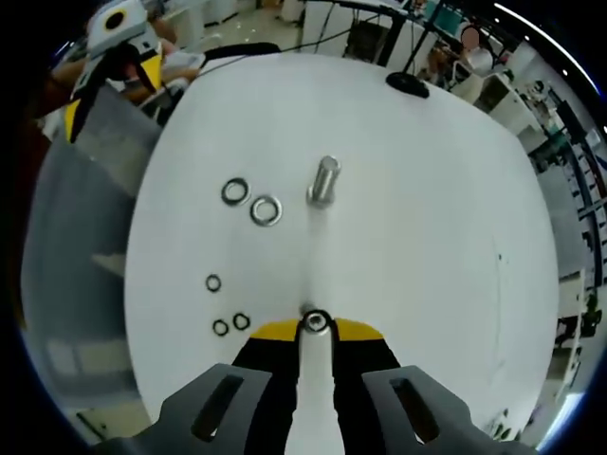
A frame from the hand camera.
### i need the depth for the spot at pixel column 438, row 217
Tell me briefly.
23.5 cm or so.

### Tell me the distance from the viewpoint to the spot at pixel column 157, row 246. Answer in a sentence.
It's about 18.8 cm away.

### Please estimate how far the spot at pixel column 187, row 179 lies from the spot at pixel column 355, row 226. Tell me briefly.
Estimated: 21.3 cm.

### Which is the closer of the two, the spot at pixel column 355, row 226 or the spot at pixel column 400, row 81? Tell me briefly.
Should be the spot at pixel column 355, row 226.

